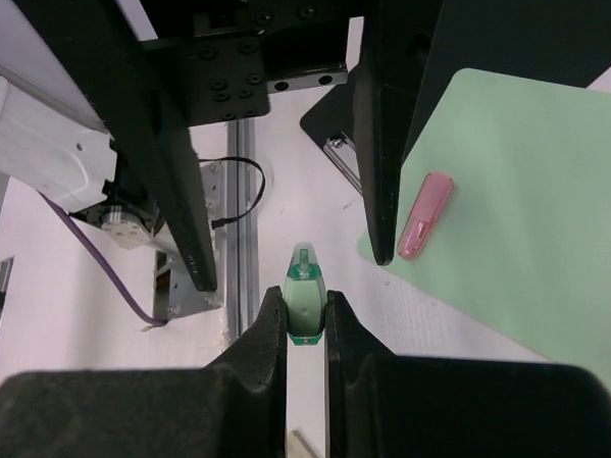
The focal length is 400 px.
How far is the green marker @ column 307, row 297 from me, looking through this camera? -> 124mm.
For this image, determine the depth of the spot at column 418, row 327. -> 345mm.
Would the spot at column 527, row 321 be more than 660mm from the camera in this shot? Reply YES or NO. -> NO.
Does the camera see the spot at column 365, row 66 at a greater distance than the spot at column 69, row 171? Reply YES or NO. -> NO.
